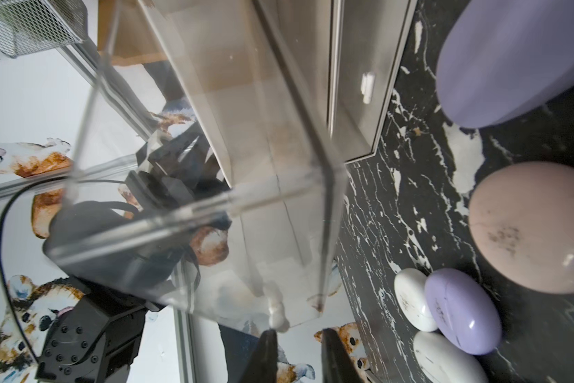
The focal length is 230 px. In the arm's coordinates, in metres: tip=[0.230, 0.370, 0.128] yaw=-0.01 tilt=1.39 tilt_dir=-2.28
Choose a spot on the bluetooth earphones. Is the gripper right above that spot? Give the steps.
Bluetooth earphones: at (548, 228)
Where the gripper would land: (511, 274)
Error right in the image ≈ -0.015 m (measured parallel to the ground, though from here the point appears right of the landing spot)
Error up in the image ≈ 0.023 m
Image right, in the arm's axes = (cos(yaw), sin(yaw)) = (cos(-0.01), sin(-0.01)) = (1.000, -0.010)
Image up, in the arm's axes = (-sin(yaw), cos(yaw)) = (0.010, 1.000)
Move = error right * image right + error up * image up = -0.015 * (1.000, -0.010) + 0.023 * (0.010, 1.000) = (-0.015, 0.023) m
Target = tip + move = (0.230, 0.370) + (-0.015, 0.023) = (0.215, 0.393) m
Length of the move = sqrt((-0.015)^2 + 0.023^2) = 0.027 m
Lined up (within 0.02 m)? 0.027 >= 0.02, so no
